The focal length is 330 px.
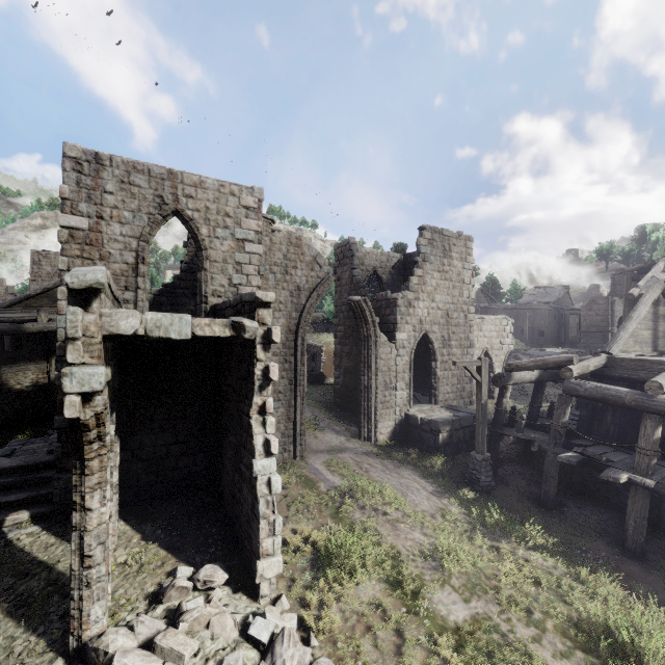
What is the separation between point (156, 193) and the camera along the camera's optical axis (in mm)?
10852

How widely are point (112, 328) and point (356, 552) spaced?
7905mm

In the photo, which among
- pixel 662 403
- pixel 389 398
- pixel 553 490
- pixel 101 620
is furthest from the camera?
pixel 389 398

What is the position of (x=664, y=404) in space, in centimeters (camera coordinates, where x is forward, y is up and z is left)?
(881, -191, -880)

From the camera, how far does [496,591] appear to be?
7.59 metres

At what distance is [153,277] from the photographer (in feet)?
237

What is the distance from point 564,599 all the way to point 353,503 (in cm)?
550

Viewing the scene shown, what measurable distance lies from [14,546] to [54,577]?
7.16 feet

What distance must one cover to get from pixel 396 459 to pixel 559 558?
20.4 ft

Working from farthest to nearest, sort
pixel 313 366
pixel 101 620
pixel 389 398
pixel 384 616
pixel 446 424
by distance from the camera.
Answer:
1. pixel 313 366
2. pixel 389 398
3. pixel 446 424
4. pixel 384 616
5. pixel 101 620

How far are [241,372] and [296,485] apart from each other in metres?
5.52

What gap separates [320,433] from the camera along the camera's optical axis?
16281 millimetres

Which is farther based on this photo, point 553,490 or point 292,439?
point 292,439

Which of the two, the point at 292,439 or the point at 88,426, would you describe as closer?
the point at 88,426

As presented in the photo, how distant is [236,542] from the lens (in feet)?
28.6

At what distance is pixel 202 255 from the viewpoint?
37.8 ft

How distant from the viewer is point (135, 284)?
1053cm

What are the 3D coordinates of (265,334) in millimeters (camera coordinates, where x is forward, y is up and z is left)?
(7672, -36, 1546)

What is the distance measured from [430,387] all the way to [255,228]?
1216 centimetres

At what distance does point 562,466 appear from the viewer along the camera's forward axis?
44.3ft

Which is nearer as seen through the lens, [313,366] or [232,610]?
[232,610]

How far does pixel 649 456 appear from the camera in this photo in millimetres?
9047

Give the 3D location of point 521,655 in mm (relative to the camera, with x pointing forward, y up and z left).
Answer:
(6168, -5985, -3498)
